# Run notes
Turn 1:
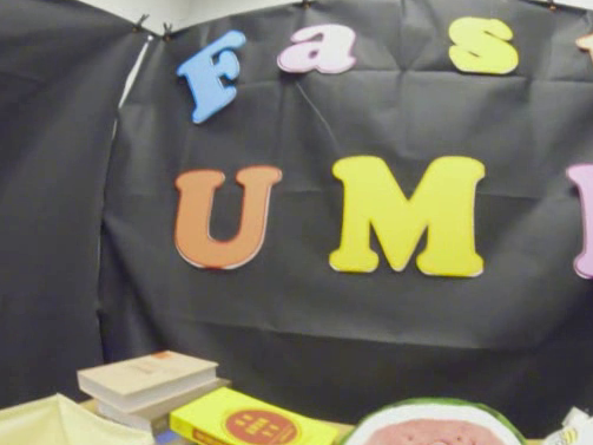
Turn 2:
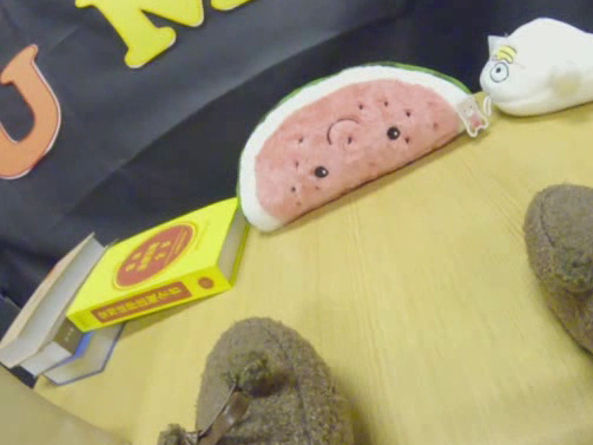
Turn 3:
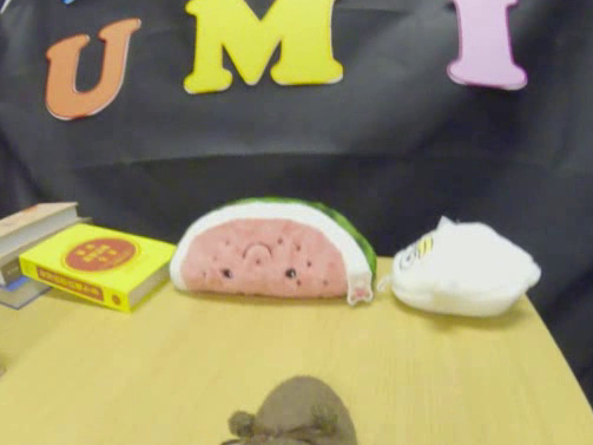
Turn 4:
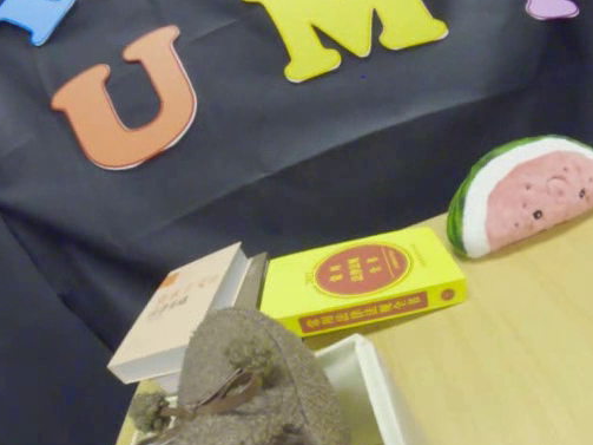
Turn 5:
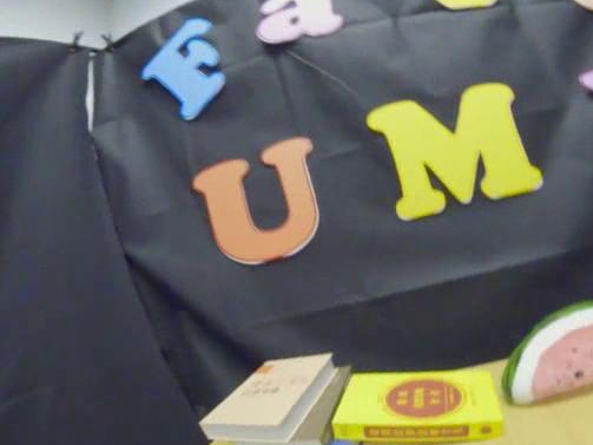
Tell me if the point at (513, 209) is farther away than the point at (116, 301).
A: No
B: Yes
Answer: A: No
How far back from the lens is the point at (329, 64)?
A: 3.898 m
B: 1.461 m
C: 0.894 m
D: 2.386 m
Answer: C: 0.894 m
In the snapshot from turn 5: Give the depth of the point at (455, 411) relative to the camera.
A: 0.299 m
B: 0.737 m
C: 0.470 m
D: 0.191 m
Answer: C: 0.470 m
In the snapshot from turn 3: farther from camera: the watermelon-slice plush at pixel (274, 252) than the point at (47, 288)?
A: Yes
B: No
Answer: B: No
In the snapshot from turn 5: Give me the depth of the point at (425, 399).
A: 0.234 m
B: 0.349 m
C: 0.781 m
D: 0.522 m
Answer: D: 0.522 m
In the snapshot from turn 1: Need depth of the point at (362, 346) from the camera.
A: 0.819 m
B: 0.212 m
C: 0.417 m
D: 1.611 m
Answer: A: 0.819 m
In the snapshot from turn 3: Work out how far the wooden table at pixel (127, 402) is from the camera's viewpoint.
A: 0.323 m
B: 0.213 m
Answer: A: 0.323 m
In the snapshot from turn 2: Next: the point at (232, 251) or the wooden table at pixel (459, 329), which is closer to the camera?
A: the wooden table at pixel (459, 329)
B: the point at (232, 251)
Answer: A: the wooden table at pixel (459, 329)
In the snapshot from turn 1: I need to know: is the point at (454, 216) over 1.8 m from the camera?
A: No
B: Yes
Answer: A: No
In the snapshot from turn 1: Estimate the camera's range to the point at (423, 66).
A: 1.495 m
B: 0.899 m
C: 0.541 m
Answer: B: 0.899 m
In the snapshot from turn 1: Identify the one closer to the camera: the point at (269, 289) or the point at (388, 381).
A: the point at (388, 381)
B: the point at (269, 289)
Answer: A: the point at (388, 381)
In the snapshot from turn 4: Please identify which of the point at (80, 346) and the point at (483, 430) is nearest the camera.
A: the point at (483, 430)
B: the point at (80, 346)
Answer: A: the point at (483, 430)
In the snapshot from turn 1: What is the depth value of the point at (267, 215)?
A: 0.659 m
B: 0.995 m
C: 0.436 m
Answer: B: 0.995 m
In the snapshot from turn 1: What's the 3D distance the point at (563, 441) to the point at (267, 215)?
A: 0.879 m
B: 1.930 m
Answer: A: 0.879 m
